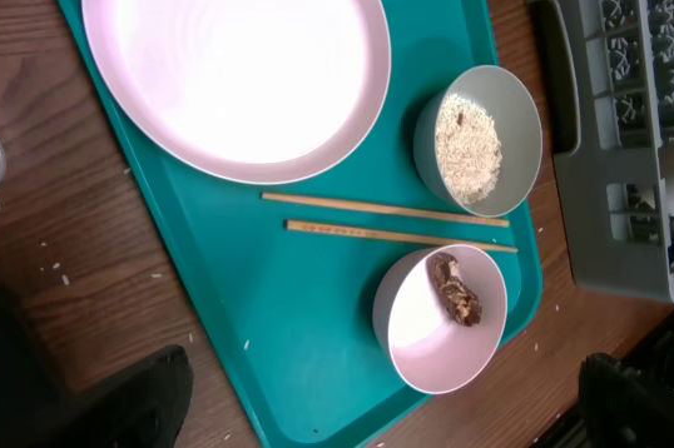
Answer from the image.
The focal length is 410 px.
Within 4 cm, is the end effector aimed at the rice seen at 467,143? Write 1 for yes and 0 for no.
0
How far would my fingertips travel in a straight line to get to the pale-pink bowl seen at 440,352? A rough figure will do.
28 cm.
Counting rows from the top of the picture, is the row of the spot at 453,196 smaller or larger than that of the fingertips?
Smaller.
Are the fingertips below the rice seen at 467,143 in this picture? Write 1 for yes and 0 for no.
1.
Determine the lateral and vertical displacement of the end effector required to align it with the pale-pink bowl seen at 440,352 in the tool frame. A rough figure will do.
Right 5 cm, down 19 cm.
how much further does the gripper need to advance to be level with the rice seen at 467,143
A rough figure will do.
28 cm.
